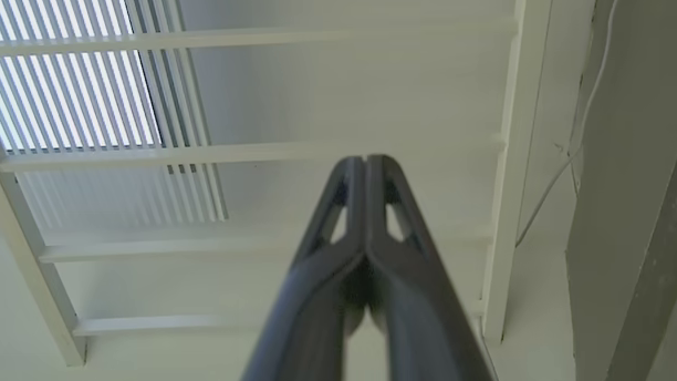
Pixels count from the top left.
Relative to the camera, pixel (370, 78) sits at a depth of 42.3 inches.
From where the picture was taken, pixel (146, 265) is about 45.4 inches away.
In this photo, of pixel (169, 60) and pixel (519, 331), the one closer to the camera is pixel (169, 60).
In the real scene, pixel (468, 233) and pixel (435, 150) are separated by 8.2 inches, point to point.
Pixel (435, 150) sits 45.6 inches from the camera.
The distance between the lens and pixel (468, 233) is 40.8 inches.
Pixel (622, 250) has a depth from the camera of 32.9 inches.
